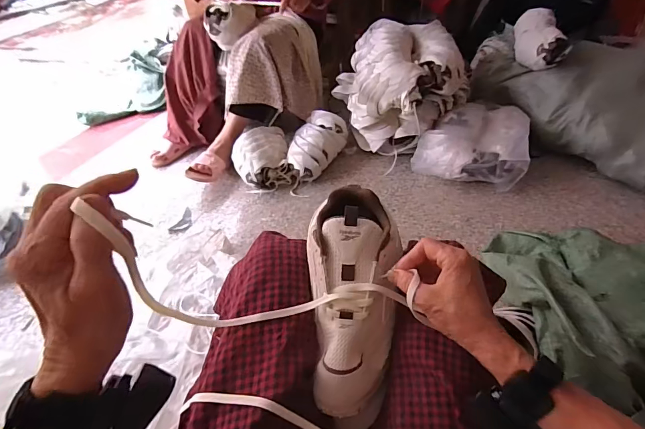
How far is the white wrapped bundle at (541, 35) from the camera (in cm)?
137.6
